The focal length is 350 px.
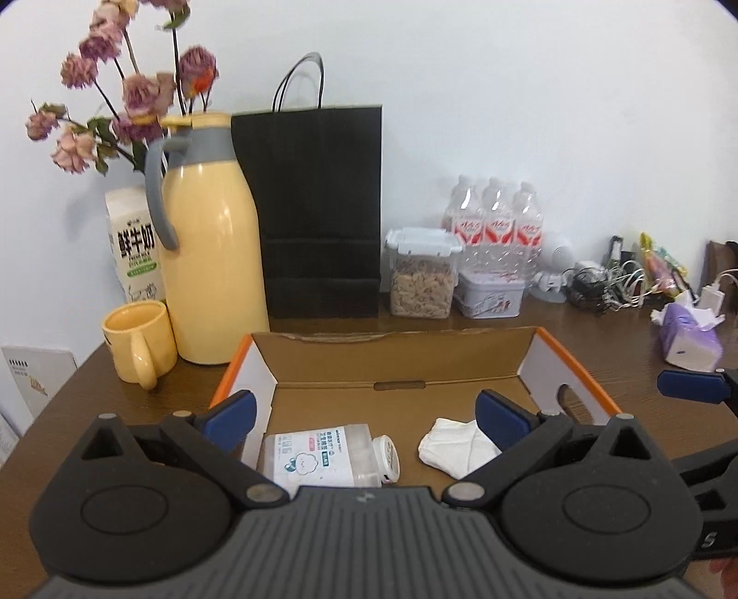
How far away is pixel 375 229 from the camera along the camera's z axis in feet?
1.65

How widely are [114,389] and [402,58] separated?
0.68 meters

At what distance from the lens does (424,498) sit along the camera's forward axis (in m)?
0.06

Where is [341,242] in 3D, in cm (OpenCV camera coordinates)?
(-3.8, -9.9, 51.1)

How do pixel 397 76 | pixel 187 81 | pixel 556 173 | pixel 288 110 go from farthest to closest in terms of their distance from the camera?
1. pixel 556 173
2. pixel 397 76
3. pixel 288 110
4. pixel 187 81

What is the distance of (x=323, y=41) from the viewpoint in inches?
18.47

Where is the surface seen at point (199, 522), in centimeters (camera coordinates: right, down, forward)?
(-2.9, 3.7, 4.6)

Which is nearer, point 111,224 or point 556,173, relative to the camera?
point 111,224

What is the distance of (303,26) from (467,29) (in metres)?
0.30

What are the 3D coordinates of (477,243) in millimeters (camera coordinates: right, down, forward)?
(197, -115, 586)

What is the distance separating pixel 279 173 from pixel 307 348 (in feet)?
0.91

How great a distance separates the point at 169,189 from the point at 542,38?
721mm

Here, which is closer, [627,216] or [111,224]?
[111,224]

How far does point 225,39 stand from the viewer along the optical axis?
0.45 metres

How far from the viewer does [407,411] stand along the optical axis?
0.35 m

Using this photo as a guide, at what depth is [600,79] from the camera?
1.632 feet

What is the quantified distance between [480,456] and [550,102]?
65.7cm

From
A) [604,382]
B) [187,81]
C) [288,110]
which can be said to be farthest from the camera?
[288,110]

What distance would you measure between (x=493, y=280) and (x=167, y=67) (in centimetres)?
72.3

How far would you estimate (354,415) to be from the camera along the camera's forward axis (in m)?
0.34

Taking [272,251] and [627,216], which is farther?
[627,216]

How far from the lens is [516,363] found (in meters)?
0.39

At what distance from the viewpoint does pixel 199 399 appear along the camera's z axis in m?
0.35
